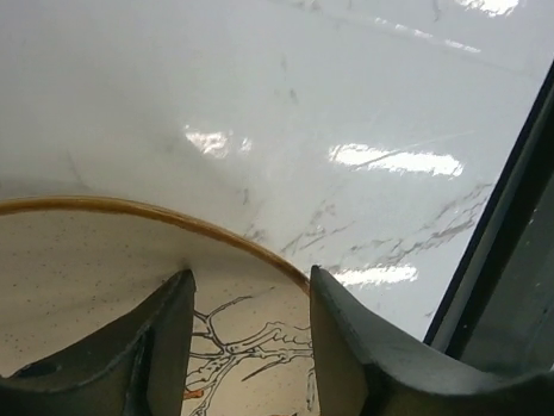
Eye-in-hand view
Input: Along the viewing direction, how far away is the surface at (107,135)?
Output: 13.1 cm
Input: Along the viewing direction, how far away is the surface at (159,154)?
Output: 14.1 cm
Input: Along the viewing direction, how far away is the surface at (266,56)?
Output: 14.4 cm
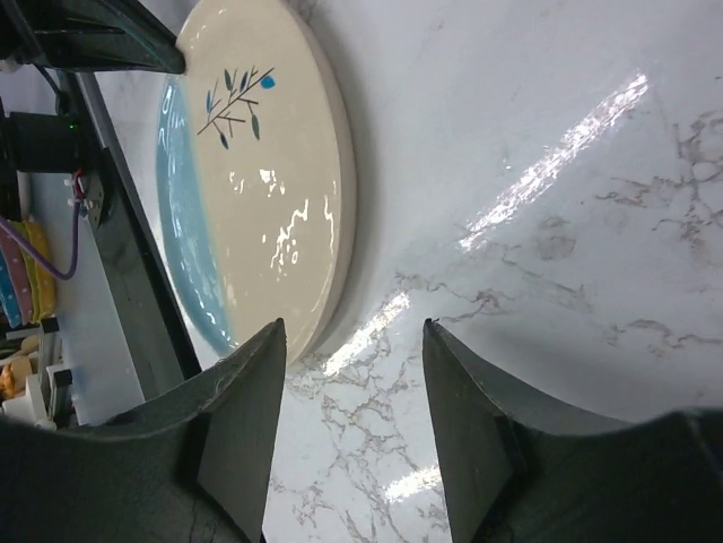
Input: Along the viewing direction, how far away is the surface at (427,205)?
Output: 16.2 cm
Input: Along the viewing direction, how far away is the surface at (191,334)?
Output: 35.1 cm
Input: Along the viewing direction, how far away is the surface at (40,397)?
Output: 93.2 cm
